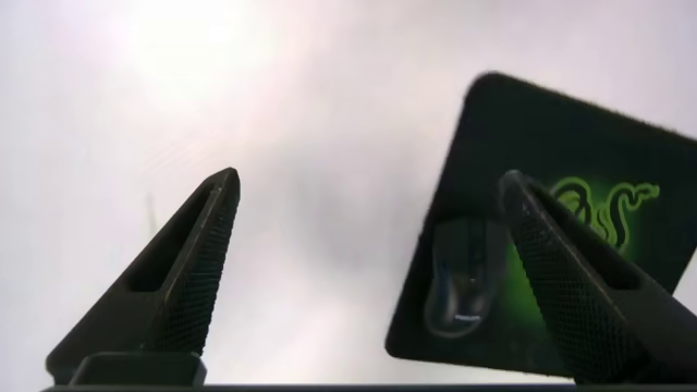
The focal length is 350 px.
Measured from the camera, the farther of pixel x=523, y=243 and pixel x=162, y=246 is pixel x=523, y=243.
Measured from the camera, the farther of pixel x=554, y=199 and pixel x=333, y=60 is pixel x=333, y=60.
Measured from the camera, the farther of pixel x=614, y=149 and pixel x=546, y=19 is pixel x=614, y=149.
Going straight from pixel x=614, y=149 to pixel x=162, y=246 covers 12.2 in.
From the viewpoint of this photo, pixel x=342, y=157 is 9.2 in away.
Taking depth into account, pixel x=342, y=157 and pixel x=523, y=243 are 5.7 in apart.
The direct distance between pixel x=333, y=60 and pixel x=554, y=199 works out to 6.2 in.
